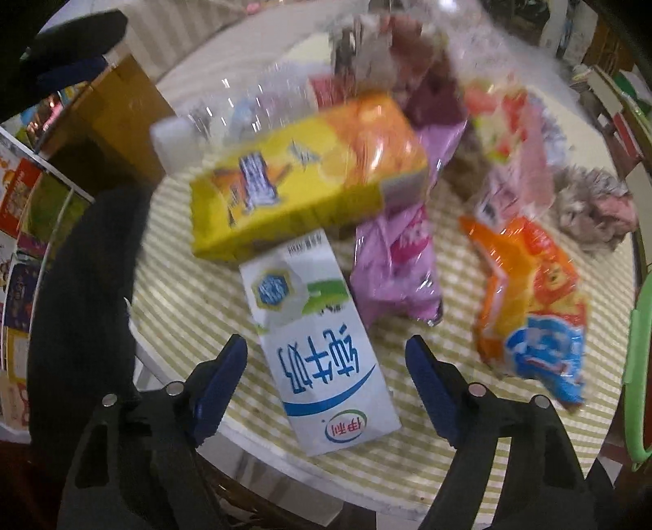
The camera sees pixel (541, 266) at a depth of 4.3 in.
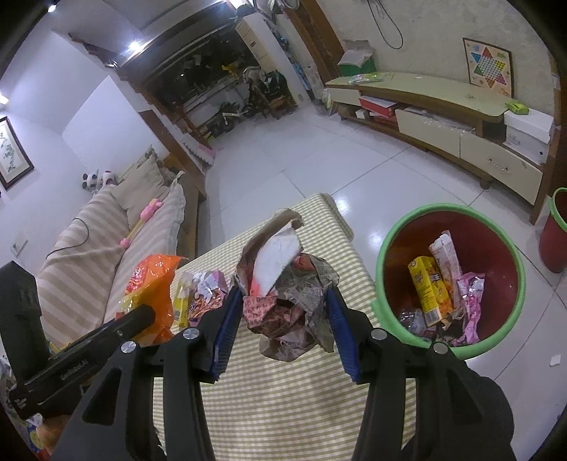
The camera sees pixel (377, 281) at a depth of 11.0 in.
